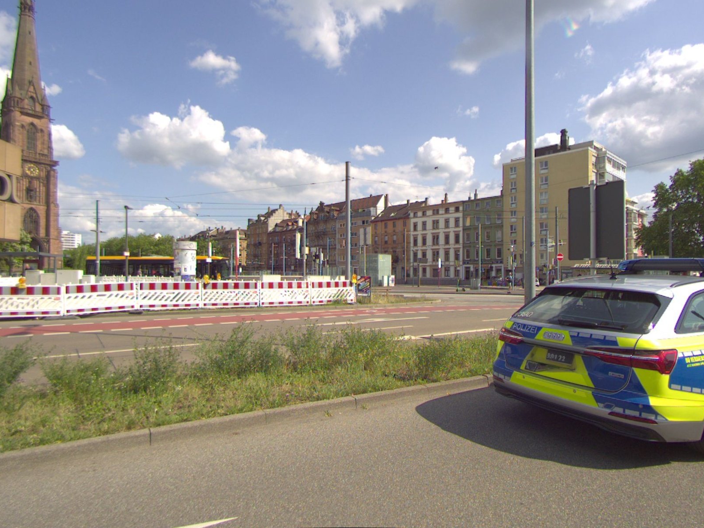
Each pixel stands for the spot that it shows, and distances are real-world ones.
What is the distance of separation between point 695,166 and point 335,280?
76178 mm

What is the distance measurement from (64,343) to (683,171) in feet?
279

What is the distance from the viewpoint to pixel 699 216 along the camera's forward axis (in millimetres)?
67038

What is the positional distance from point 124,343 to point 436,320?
8.46m

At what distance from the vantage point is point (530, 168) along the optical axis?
26.9ft

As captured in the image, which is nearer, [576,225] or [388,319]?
[576,225]

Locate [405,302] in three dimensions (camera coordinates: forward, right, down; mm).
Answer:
(19618, 2413, 1668)

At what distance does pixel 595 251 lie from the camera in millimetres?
9393

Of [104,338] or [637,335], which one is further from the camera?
[104,338]

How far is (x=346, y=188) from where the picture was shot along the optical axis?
23002 mm

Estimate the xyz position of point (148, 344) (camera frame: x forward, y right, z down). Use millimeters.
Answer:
(8755, -4113, 1557)

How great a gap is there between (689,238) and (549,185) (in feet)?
78.5

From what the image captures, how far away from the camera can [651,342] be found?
3289mm

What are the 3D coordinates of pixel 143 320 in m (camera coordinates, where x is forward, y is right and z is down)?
(12.34, -5.94, 1.54)

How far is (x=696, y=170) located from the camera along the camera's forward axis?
68.2 meters

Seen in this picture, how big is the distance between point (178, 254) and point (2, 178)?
9755 mm

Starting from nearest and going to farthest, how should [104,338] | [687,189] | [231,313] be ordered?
1. [104,338]
2. [231,313]
3. [687,189]

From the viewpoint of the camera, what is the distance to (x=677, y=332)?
3520 mm

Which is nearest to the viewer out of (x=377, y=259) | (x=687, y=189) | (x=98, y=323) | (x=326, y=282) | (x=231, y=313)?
(x=98, y=323)

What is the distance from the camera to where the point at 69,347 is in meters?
8.33

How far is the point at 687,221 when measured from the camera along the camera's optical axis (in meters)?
68.0

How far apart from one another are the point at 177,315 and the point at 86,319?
2.46m

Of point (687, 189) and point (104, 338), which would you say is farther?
point (687, 189)
